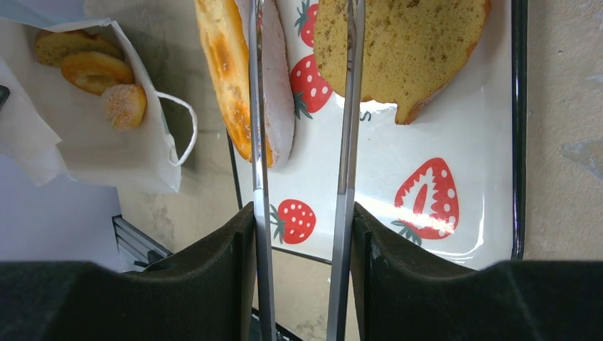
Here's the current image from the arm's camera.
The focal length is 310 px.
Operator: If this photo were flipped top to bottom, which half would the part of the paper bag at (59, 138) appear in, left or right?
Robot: left
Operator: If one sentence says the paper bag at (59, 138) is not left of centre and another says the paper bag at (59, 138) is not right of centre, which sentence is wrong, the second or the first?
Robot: the first
